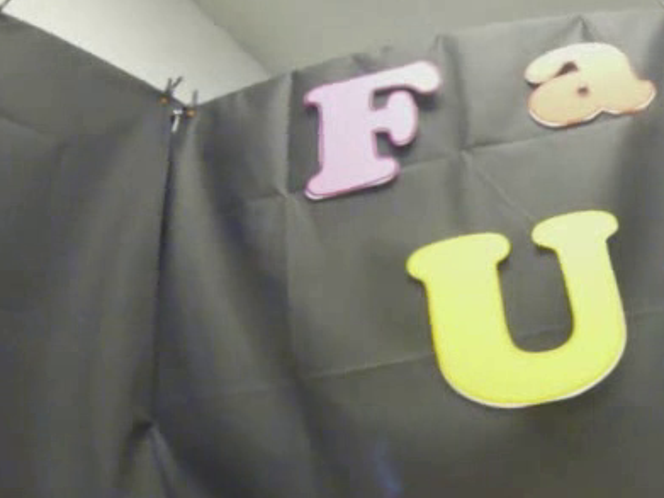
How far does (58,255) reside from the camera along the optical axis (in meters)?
0.936

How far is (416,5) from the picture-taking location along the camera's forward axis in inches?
97.70

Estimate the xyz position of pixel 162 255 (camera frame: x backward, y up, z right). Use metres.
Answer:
(-1.135, 0.002, -0.367)

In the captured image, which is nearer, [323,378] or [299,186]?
[323,378]

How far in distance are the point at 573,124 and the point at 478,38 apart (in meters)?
0.369

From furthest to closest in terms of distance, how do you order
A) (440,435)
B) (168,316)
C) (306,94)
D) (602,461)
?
(306,94), (168,316), (440,435), (602,461)

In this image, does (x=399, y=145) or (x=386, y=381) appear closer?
(x=386, y=381)

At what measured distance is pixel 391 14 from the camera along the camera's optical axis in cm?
256.3

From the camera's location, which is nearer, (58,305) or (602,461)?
(602,461)

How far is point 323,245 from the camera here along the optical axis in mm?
1030

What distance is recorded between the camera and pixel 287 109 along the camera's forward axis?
1270mm

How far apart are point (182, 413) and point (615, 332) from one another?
76.9cm

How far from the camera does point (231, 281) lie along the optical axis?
3.463ft

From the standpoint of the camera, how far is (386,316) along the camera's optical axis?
910mm

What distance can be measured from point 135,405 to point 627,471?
84.6 cm

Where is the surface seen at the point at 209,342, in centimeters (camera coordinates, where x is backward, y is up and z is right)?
(-98.4, -18.1, -23.2)

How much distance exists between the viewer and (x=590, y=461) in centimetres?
67.0

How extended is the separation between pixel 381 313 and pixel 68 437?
1.918ft

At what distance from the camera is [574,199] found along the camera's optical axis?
88.5 cm

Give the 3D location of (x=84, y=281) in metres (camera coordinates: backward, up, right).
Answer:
(-0.959, -0.036, -0.475)

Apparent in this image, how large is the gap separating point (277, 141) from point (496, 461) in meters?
0.886

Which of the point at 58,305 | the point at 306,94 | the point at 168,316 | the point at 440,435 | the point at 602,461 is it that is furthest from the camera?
the point at 306,94

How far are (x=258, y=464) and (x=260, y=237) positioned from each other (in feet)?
1.603
